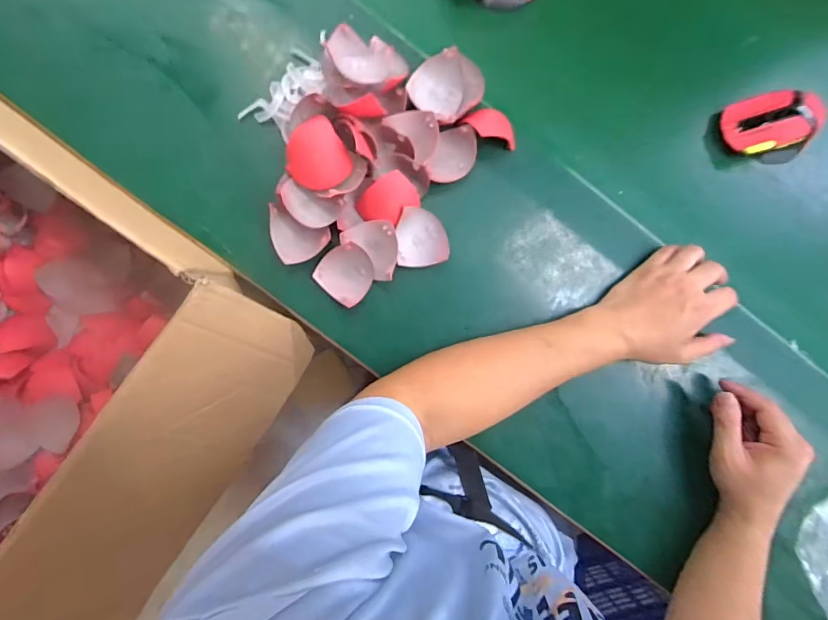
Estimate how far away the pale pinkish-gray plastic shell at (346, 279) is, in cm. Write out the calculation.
Edge pixels: (326, 254), (366, 294)
True span ≈ 5.7 cm
Span in pixels = √((366 − 326)² + (294 − 254)²) = 57 px
Focal length ≈ 440 px
Distance from the camera = focal length × true span / span in pixels = 440 × 5.7 / 57 = 44.0 cm
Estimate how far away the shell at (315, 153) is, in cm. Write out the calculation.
Edge pixels: (296, 126), (334, 187)
True span ≈ 7.0 cm
Span in pixels = √((334 − 296)² + (187 − 126)²) = 72 px
Distance from the camera = focal length × true span / span in pixels = 440 × 7.0 / 72 = 42.8 cm
